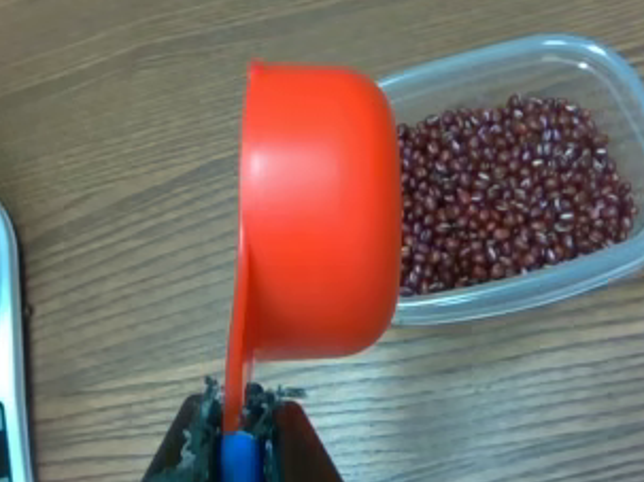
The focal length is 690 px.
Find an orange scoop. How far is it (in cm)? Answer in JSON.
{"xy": [317, 268], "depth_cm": 9.1}
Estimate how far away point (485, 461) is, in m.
0.322
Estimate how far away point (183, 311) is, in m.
0.388
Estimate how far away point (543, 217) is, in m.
0.317
